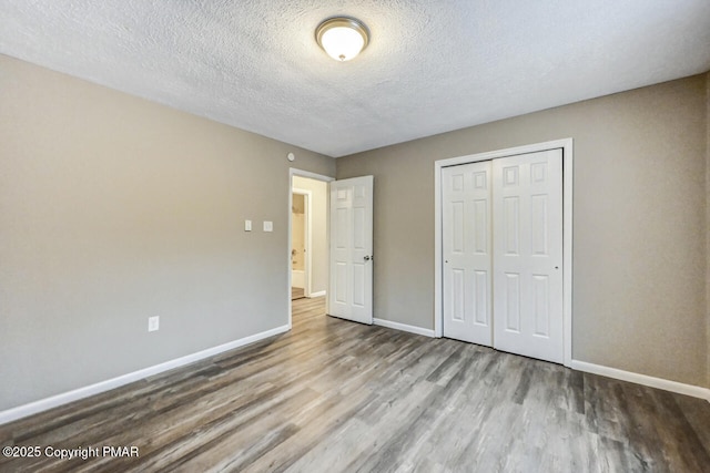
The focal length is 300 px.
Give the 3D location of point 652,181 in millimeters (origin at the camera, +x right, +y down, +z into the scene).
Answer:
(2406, -448, 2393)

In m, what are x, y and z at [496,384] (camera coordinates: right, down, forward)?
(1.16, 1.22, 2.43)

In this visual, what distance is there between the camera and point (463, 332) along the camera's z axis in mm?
3395

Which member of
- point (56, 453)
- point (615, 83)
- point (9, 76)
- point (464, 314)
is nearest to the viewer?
point (56, 453)

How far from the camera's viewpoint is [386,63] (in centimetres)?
209

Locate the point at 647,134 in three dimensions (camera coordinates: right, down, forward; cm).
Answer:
(238, -83, 241)

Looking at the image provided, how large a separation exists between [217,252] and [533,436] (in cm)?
302

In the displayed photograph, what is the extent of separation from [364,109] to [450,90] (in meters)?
0.80

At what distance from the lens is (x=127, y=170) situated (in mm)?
2486

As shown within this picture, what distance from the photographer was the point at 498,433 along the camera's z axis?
1838mm

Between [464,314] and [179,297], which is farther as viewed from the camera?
[464,314]

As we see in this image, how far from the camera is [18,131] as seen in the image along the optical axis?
6.62ft

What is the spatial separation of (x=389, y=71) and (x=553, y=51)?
108cm

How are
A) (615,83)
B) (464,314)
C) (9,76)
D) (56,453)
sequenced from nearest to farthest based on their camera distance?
1. (56,453)
2. (9,76)
3. (615,83)
4. (464,314)

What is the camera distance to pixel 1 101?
196 cm

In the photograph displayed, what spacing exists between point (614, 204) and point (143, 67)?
387cm

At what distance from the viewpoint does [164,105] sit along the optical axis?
2709 mm

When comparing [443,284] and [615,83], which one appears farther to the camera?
[443,284]

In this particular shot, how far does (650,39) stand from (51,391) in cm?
465

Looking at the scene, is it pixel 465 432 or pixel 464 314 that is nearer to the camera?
pixel 465 432

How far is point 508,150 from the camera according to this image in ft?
9.96

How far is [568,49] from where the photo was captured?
6.36 ft

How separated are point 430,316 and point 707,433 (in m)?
2.18
